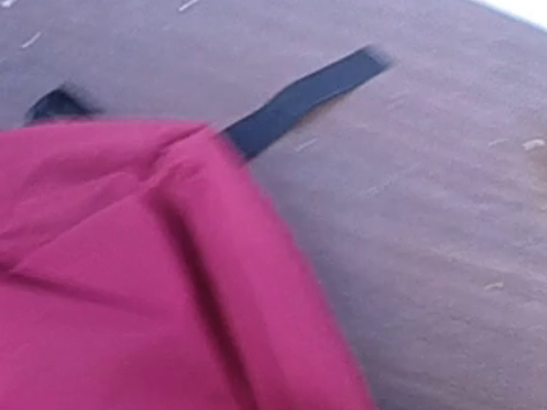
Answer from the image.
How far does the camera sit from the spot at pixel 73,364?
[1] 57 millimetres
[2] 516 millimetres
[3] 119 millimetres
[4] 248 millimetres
[4]
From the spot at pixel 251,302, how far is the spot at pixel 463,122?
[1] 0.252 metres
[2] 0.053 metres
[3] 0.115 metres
[1]
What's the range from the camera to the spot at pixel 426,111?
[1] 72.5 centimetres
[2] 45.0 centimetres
[2]
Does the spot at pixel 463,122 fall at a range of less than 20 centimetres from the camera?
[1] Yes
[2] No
[2]
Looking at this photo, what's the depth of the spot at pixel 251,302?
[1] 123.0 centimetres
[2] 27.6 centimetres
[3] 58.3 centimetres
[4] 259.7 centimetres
[2]
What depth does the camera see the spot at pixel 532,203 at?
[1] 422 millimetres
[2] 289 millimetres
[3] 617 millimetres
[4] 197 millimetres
[1]
